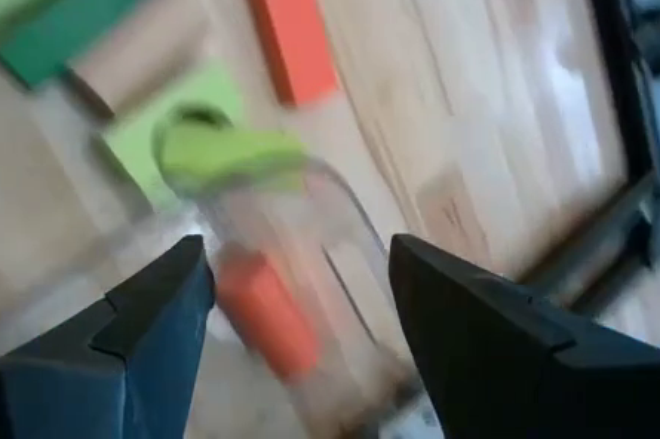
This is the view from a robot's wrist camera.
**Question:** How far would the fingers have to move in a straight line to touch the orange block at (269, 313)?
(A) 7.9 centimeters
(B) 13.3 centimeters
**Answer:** (B) 13.3 centimeters

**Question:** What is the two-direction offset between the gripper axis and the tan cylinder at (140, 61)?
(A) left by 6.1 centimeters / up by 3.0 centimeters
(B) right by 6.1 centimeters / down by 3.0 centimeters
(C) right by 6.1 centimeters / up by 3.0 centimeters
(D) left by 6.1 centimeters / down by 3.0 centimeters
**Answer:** (A) left by 6.1 centimeters / up by 3.0 centimeters

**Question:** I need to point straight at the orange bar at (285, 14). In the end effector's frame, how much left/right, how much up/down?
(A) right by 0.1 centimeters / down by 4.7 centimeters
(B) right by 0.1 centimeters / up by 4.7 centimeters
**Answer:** (B) right by 0.1 centimeters / up by 4.7 centimeters

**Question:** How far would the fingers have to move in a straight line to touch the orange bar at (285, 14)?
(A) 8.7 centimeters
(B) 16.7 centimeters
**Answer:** (B) 16.7 centimeters

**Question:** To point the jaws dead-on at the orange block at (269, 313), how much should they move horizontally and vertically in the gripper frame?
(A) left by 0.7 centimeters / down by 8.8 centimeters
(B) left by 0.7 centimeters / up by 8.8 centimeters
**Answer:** (A) left by 0.7 centimeters / down by 8.8 centimeters

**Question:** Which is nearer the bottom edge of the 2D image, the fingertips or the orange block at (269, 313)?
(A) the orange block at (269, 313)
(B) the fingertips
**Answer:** (A) the orange block at (269, 313)

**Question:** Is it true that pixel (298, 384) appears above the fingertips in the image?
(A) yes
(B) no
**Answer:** (B) no

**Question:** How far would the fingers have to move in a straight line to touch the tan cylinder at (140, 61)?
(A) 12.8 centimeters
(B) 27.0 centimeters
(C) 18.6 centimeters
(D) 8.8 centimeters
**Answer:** (A) 12.8 centimeters

